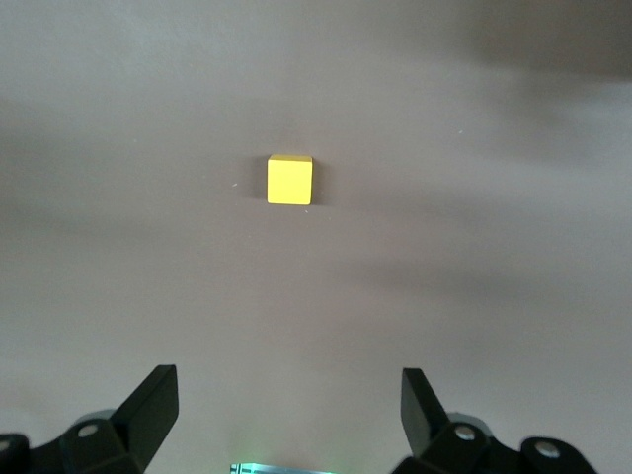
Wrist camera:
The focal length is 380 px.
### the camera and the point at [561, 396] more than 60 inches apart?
nope

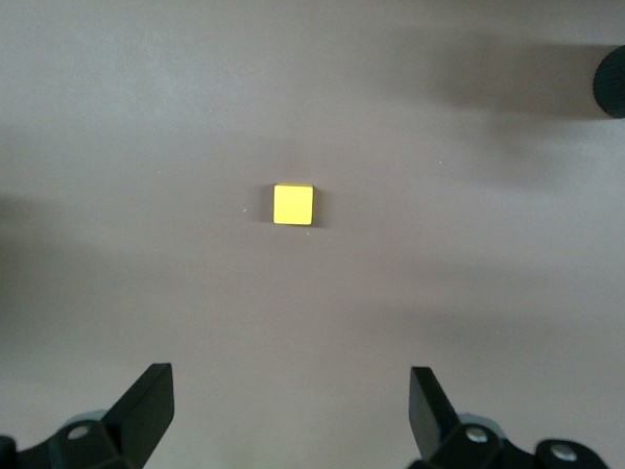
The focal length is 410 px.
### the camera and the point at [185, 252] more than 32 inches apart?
nope

